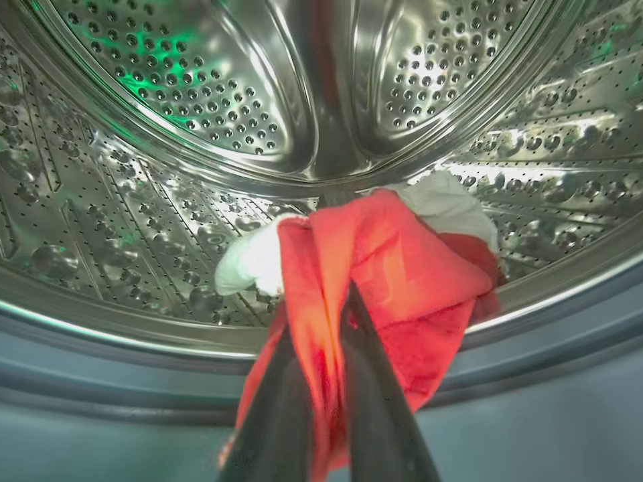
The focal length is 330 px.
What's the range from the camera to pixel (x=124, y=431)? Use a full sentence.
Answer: The image puts pixel (x=124, y=431) at a depth of 12.2 cm.
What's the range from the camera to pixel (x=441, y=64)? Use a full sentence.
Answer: The image puts pixel (x=441, y=64) at a depth of 32.8 cm.
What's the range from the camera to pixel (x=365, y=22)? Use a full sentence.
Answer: The image puts pixel (x=365, y=22) at a depth of 30.7 cm.
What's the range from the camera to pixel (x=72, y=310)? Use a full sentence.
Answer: The image puts pixel (x=72, y=310) at a depth of 14.9 cm.
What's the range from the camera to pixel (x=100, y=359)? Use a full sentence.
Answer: The image puts pixel (x=100, y=359) at a depth of 14.0 cm.
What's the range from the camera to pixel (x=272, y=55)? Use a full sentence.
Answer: The image puts pixel (x=272, y=55) at a depth of 32.9 cm.
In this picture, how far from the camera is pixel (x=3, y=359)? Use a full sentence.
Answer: By my estimate, pixel (x=3, y=359) is 12.0 cm from the camera.
